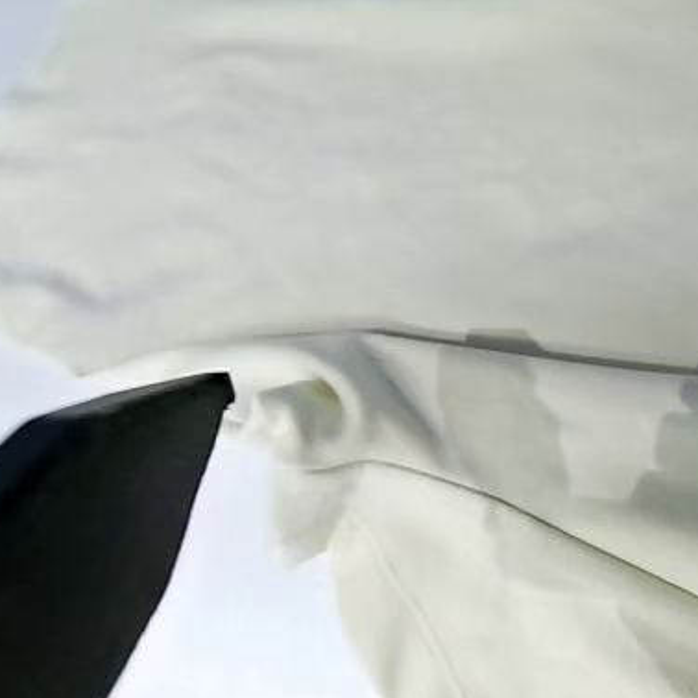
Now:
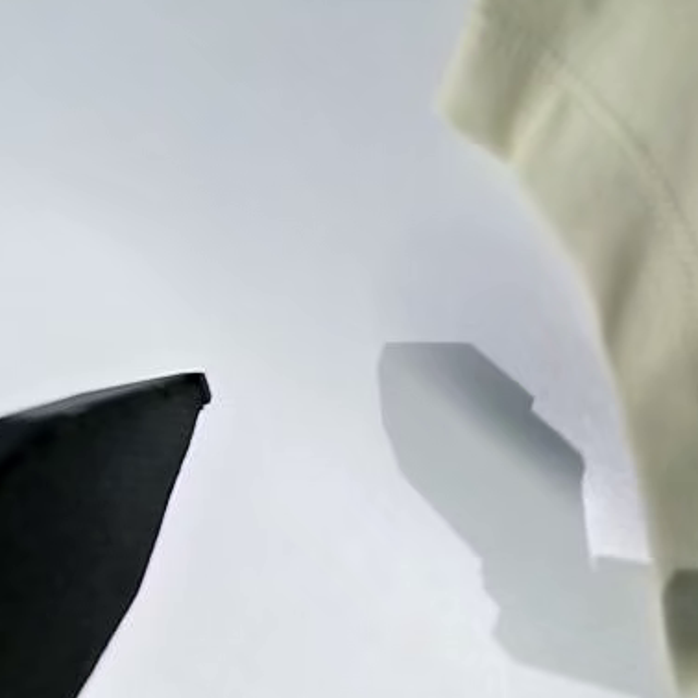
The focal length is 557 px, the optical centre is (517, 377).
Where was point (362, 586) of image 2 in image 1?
out of view
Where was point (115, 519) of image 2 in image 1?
on the gripper
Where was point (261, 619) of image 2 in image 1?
out of view
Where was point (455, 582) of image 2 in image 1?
out of view
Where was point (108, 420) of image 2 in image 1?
on the gripper
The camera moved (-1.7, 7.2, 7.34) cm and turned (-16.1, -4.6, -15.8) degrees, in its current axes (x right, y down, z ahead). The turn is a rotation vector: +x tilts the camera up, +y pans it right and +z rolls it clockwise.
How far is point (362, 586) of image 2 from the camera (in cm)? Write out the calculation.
Same point in image 1: out of view, so can't triangulate
Estimated depth ≈ 12.1 cm
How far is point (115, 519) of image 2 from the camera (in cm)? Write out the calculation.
Same point in image 1: it moves with the camera, so can't triangulate
Estimated depth ≈ 7.6 cm
